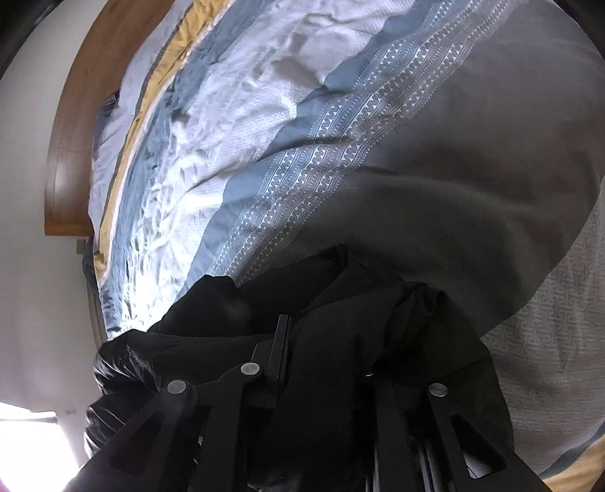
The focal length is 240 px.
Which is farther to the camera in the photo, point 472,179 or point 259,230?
point 259,230

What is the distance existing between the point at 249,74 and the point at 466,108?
0.273 meters

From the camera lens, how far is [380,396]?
0.067 m

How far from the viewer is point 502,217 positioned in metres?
0.102

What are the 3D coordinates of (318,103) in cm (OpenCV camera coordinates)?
(1.3, -12.3, 18.2)

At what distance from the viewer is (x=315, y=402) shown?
0.228 feet

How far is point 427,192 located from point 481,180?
3.7 centimetres

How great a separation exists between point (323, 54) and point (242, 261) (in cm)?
23.4

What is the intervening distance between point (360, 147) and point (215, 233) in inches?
7.70

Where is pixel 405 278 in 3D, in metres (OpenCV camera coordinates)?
(0.063, 0.019, 0.136)

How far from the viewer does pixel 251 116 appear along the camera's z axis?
24.4 cm

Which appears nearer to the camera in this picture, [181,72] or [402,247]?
[402,247]

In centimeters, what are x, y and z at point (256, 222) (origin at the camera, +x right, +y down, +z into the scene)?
(-4.5, -2.3, 22.9)

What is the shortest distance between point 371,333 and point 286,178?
14.9cm

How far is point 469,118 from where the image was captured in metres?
0.111

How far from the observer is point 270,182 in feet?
0.700

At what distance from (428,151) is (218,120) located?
28.2cm

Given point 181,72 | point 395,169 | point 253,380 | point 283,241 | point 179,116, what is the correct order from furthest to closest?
point 181,72
point 179,116
point 283,241
point 395,169
point 253,380

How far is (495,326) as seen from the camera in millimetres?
97

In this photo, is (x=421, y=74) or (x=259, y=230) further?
(x=259, y=230)

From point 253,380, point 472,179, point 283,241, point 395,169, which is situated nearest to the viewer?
point 253,380

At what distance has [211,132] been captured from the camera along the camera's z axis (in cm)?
30.0

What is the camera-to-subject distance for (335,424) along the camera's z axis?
0.061 metres
